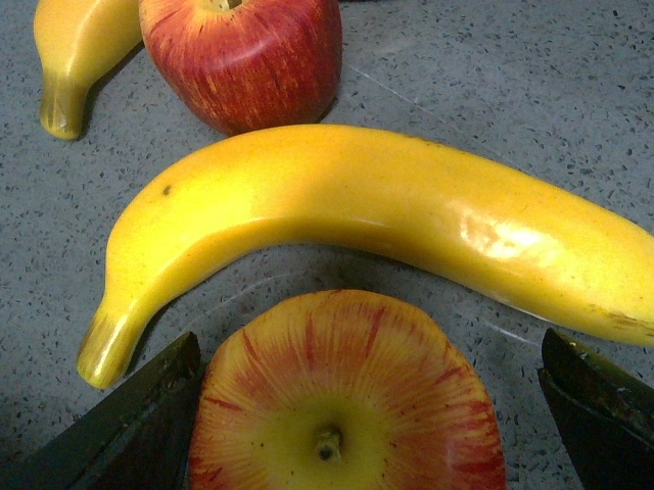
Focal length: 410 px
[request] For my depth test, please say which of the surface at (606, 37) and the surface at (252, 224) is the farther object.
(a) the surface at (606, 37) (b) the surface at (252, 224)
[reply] (a)
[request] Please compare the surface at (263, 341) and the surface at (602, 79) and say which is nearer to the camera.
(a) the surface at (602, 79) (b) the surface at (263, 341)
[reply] (b)
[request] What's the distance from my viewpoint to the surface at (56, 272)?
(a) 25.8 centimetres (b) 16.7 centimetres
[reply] (b)
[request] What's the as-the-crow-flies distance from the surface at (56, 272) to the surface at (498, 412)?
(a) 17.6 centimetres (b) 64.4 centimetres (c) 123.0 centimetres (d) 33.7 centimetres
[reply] (a)
